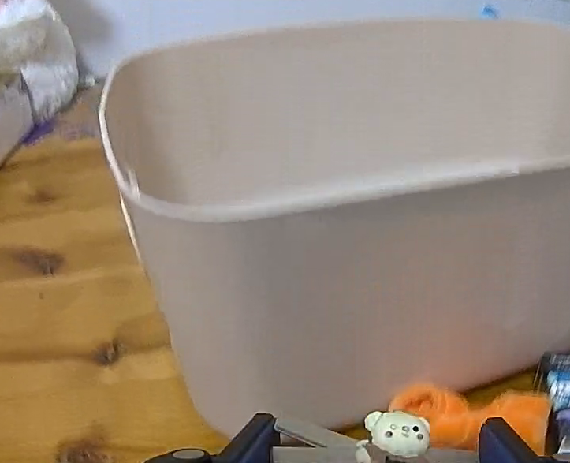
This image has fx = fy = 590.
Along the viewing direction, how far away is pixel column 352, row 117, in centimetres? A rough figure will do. The depth is 37 cm.
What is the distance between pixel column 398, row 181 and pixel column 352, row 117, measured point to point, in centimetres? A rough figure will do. It comes to 6 cm.
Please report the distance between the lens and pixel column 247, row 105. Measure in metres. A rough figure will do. About 0.34 m from the camera.
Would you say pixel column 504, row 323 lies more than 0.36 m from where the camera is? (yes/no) no
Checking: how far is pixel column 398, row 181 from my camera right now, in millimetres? About 395 mm.
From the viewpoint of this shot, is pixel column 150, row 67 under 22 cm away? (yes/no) no
